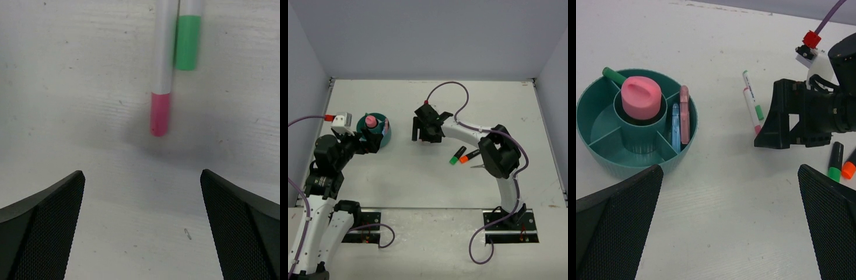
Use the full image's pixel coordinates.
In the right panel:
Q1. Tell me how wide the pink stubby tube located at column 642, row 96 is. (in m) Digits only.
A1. 0.040

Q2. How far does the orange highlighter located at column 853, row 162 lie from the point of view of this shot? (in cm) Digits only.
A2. 50.0

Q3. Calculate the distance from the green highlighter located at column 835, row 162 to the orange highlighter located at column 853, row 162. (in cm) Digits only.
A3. 5.1

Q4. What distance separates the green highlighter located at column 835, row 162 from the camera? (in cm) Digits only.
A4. 48.2

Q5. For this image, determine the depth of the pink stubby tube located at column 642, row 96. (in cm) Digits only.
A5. 24.2

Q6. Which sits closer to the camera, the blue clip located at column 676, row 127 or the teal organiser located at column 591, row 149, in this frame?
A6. teal organiser

